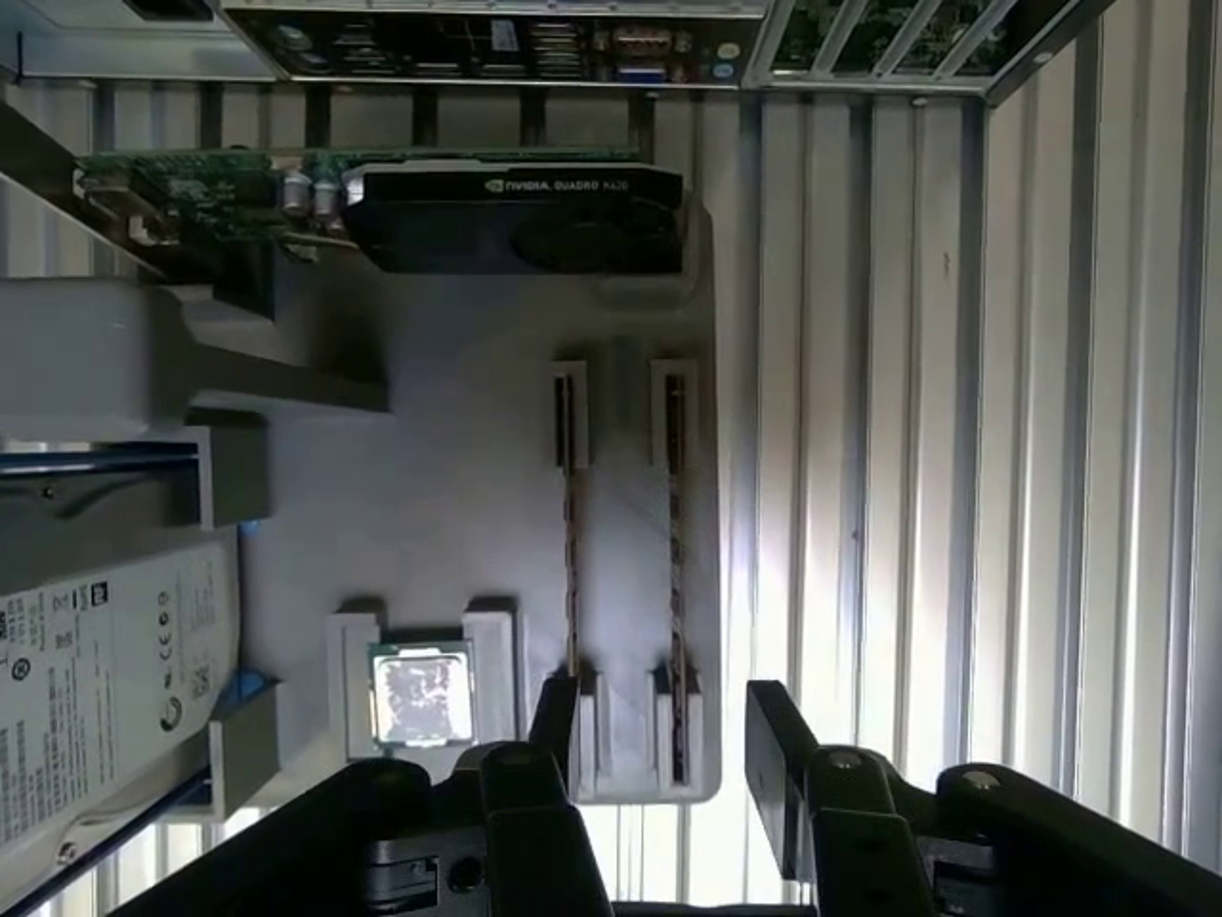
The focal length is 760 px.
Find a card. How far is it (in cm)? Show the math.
Position in the image: (518, 213)
Endpoints: (92, 212), (684, 212)
Apparent size = 684 - 92 = 592 px
Actual size ≈ 15.6 cm
Distance = focal length · actual size / apparent size = 760 · 15.6 / 592 = 20.0 cm
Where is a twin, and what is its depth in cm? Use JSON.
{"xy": [569, 537], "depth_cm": 26.2}
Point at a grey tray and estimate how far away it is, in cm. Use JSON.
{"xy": [461, 440], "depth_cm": 26.6}
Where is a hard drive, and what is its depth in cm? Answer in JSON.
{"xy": [96, 652], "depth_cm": 19.7}
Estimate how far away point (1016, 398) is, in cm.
27.2
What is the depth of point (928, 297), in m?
0.270
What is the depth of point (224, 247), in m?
0.239
